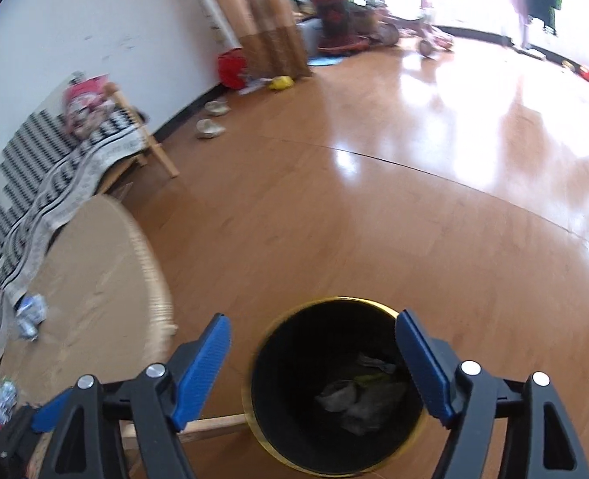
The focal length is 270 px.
Distance from camera to pixel x=483, y=272 minus distance to pixel x=399, y=398: what is it (mm)? Number only.
122
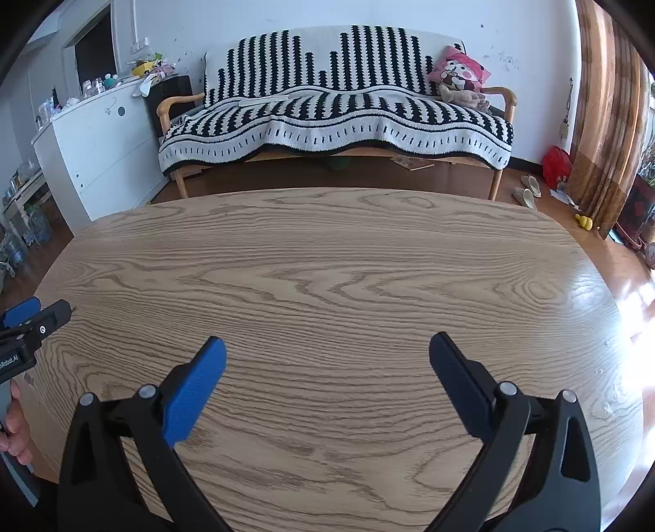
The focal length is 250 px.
Distance from camera to pixel x=372, y=65 minus distance to pixel x=357, y=422: what is it (mm)? Number only.
876
